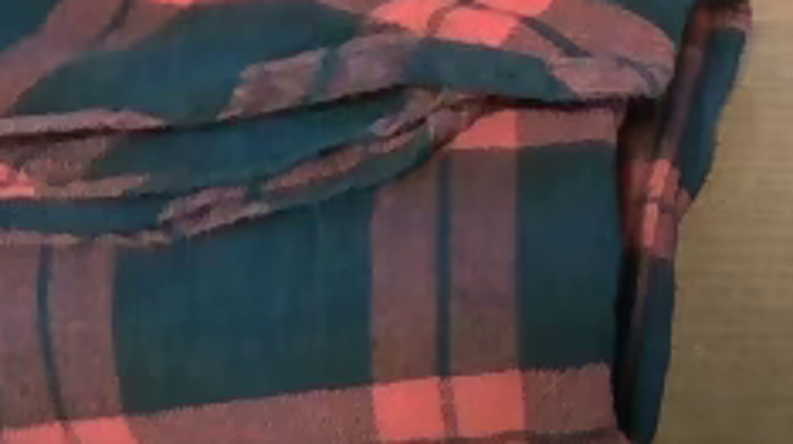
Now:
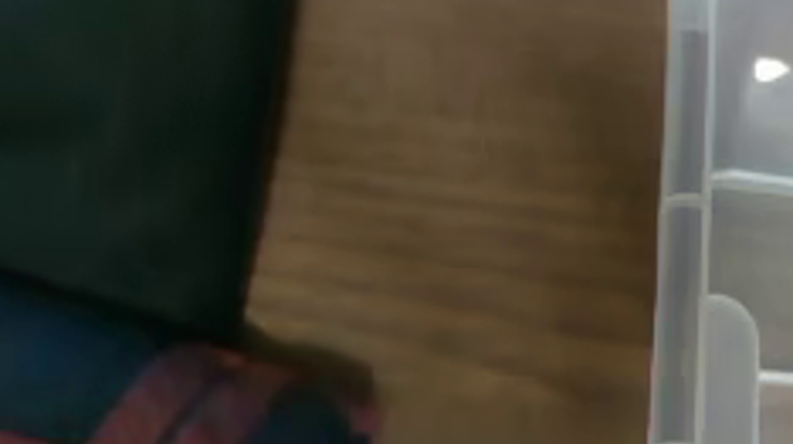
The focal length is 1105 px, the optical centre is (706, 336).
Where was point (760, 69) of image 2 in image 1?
out of view
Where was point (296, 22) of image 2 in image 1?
out of view
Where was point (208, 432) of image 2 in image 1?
out of view
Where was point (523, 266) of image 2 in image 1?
out of view
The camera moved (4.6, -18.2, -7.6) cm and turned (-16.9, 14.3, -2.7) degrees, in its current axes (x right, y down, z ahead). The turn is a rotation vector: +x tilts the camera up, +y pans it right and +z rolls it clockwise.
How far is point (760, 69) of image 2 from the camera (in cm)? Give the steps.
In image 1: out of view, so can't triangulate
Depth by eye ≈ 30.6 cm
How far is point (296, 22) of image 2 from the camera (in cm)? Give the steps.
In image 1: out of view, so can't triangulate
Depth by eye ≈ 36.1 cm
